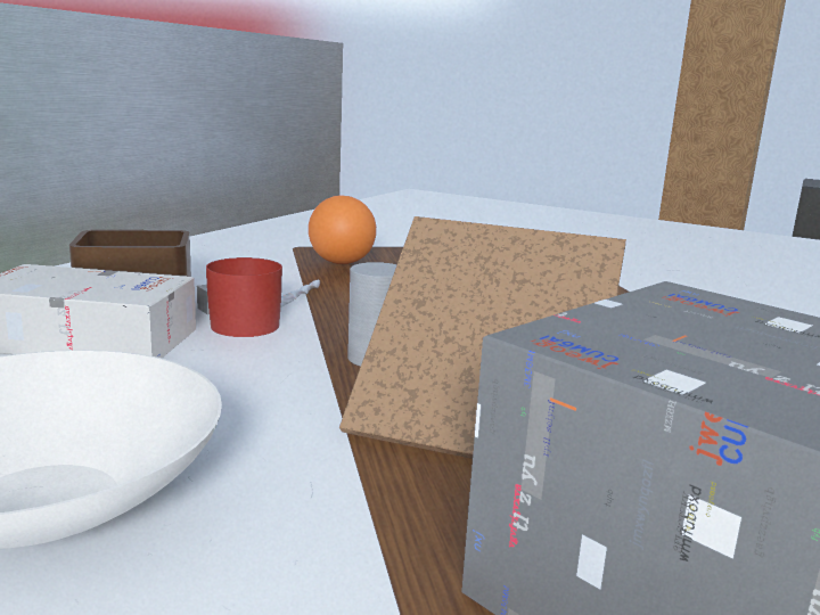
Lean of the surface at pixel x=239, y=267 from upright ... 1°
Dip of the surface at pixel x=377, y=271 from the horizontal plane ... 1°
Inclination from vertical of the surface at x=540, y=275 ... 49°
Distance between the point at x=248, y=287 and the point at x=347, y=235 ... 20.3 centimeters
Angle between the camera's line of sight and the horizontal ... 17°
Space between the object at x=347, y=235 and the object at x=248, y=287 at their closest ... 15.0 centimeters
